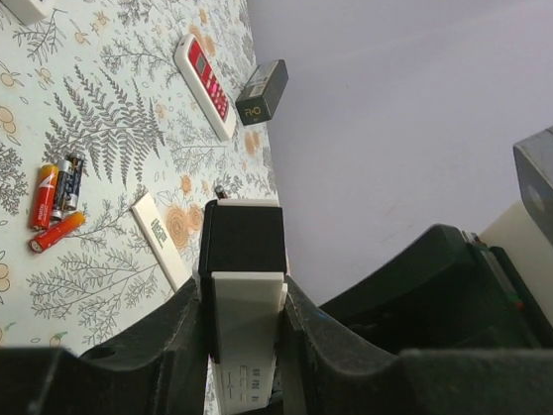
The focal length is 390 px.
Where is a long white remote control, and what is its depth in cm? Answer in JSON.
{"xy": [190, 58], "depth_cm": 44.3}
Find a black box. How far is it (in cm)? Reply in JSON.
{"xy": [257, 103], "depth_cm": 58.8}
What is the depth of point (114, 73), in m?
0.338
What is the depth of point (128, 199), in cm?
33.5
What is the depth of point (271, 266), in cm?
10.0
